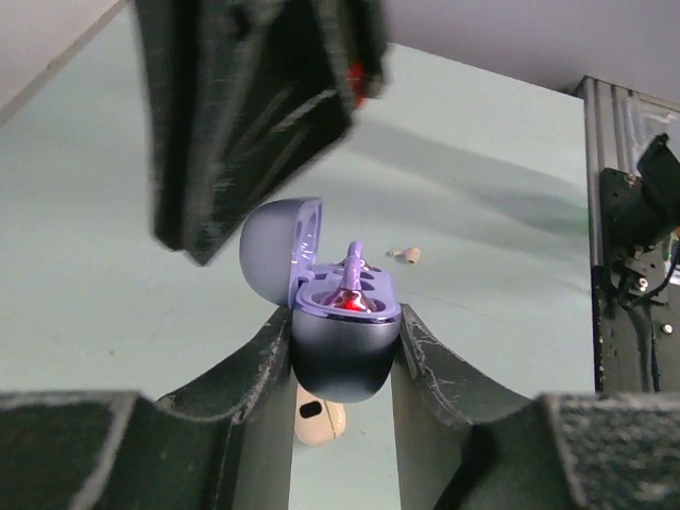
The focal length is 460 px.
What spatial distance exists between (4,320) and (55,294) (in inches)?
1.74

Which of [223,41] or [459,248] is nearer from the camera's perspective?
[223,41]

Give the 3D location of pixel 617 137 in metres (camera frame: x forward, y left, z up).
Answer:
(0.661, -0.413, 0.174)

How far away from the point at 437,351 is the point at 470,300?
40.8 centimetres

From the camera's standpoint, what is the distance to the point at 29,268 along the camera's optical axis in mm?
446

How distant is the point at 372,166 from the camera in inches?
22.51

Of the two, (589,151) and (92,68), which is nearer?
(92,68)

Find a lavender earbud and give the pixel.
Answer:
[353, 265]

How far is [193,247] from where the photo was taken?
0.525 ft

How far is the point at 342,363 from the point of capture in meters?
0.110

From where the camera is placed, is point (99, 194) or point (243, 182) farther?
point (99, 194)

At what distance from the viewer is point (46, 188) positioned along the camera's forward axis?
49.6 cm

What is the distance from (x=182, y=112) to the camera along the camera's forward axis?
147 mm

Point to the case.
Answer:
(344, 352)

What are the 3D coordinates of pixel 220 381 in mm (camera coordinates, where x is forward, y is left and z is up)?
(83, 21, -23)

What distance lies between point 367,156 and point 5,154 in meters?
0.411

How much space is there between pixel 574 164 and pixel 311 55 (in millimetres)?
581

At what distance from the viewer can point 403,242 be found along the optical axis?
51.6 cm

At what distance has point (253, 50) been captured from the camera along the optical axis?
5.33 inches
